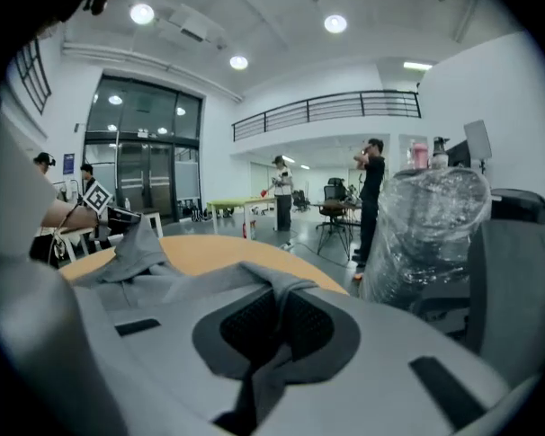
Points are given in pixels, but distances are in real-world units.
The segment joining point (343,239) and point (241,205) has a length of 1.94 m.
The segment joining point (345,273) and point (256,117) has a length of 5.26 m.
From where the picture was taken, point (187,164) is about 4.03 m away.
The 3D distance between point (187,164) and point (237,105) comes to 3.17 m.
